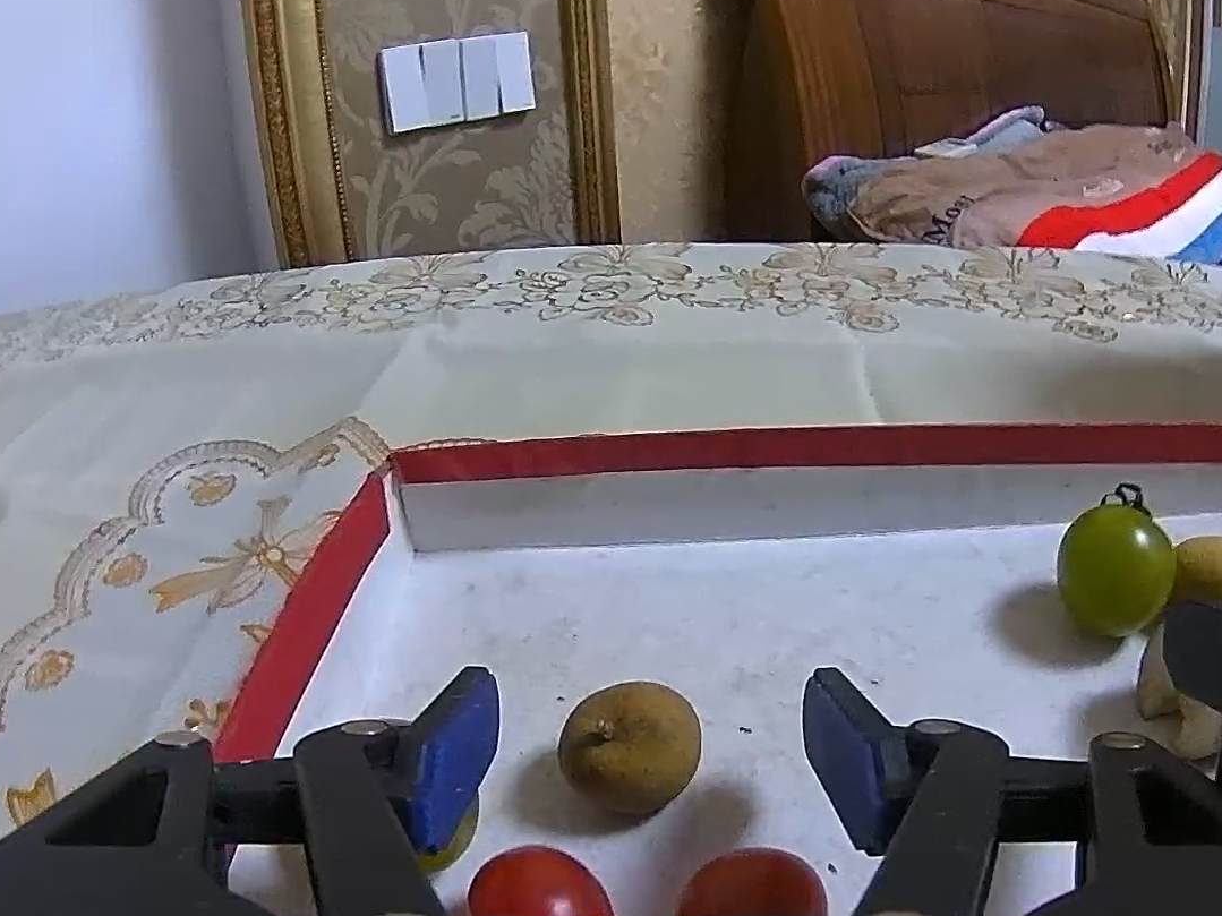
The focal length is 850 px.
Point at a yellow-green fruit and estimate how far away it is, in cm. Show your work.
Location: (632, 744)
Endpoints: (571, 714), (692, 774)
Size in pixels = sqrt((692 - 571)^2 + (774 - 714)^2) = 135 px
Actual size ≈ 2.8 cm
Distance from the camera = focal length * actual size / size in pixels = 850 * 2.8 / 135 = 17.6 cm
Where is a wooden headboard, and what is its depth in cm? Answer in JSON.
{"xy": [889, 33], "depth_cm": 114.5}
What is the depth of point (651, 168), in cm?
106.8
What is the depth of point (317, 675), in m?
0.188
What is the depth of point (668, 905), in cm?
15.5
